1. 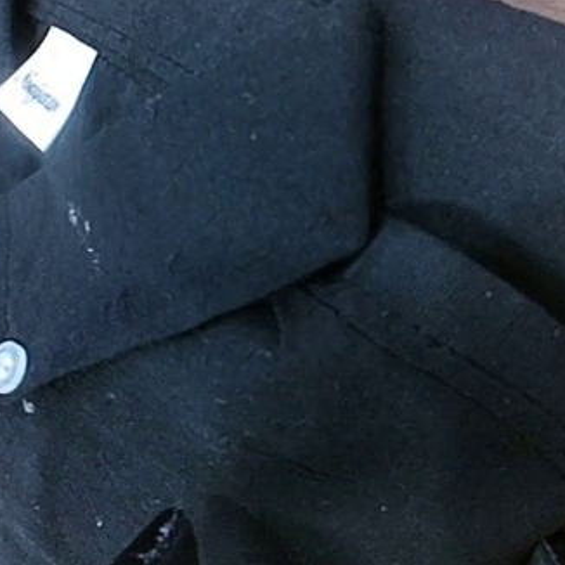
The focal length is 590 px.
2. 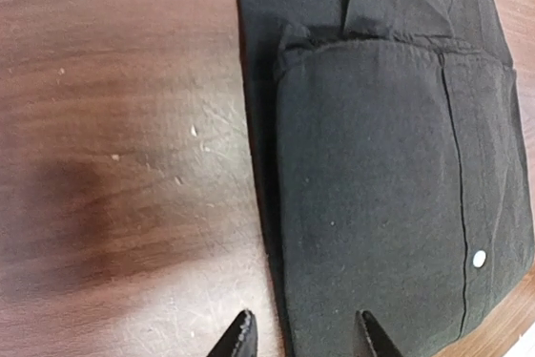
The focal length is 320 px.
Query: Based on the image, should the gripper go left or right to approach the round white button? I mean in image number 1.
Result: left
